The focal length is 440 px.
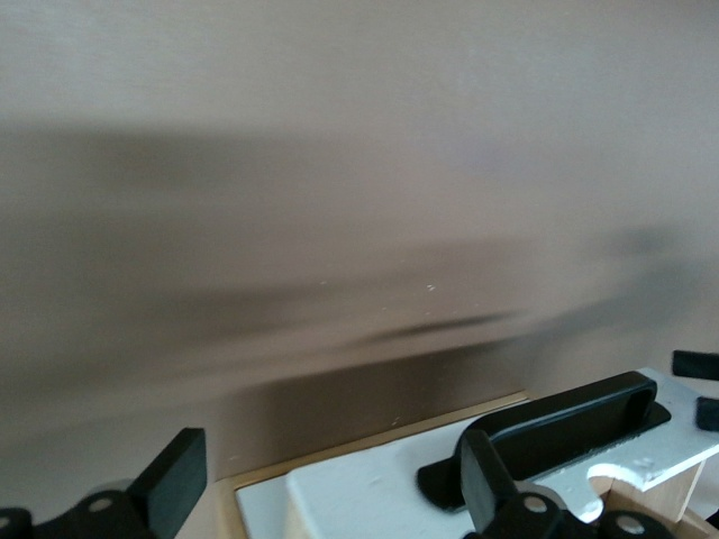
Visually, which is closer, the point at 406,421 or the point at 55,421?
the point at 55,421

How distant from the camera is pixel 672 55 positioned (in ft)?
1.403

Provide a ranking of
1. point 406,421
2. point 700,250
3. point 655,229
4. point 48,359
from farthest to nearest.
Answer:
point 700,250 → point 655,229 → point 406,421 → point 48,359

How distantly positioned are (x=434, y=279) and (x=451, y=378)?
0.123 metres

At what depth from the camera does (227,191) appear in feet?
0.873

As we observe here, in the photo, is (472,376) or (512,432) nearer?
(512,432)

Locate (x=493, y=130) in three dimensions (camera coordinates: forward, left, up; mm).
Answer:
(353, -106, 117)

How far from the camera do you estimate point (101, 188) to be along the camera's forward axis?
0.762 ft

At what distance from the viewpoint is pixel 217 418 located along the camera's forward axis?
32.0cm

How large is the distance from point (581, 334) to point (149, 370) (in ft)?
1.578

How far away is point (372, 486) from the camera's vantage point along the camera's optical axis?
0.740 ft

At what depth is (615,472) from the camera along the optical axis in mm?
256

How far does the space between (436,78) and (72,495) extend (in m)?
0.378

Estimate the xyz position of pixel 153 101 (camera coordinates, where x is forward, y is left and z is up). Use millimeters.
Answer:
(230, 112, 92)

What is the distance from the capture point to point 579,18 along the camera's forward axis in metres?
0.354

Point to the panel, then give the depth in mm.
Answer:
[371,494], 221 mm

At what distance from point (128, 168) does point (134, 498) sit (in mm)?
182

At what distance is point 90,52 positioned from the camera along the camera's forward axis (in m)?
0.210
